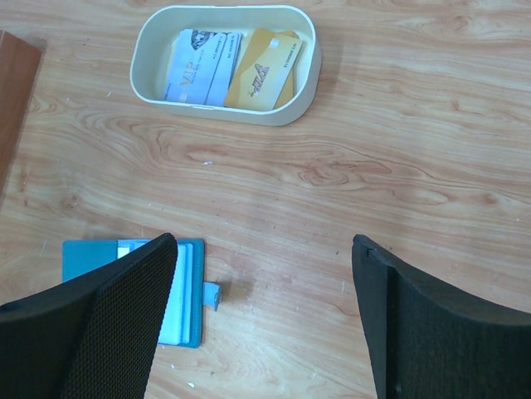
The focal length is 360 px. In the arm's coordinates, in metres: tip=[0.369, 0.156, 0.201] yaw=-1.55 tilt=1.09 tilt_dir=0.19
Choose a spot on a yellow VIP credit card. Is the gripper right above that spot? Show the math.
Yellow VIP credit card: pixel (265, 68)
Going straight down, the gripper lands at: (331, 257)
Offset right in the image ≈ -0.058 m
Offset up in the image ≈ 0.182 m
Image right, in the arm's axes = (cos(yaw), sin(yaw)) = (cos(-1.55), sin(-1.55)) = (0.021, -1.000)
Image up, in the arm's axes = (-sin(yaw), cos(yaw)) = (1.000, 0.021)
Move = offset right × image right + offset up × image up = -0.058 × (0.021, -1.000) + 0.182 × (1.000, 0.021) = (0.181, 0.062) m
Goal = tip + move = (0.369, 0.156) + (0.181, 0.062) = (0.550, 0.218) m
Distance to move = √(0.181² + 0.062²) = 0.191 m
Lined up (within 0.02 m)? 0.191 ≥ 0.02, so no
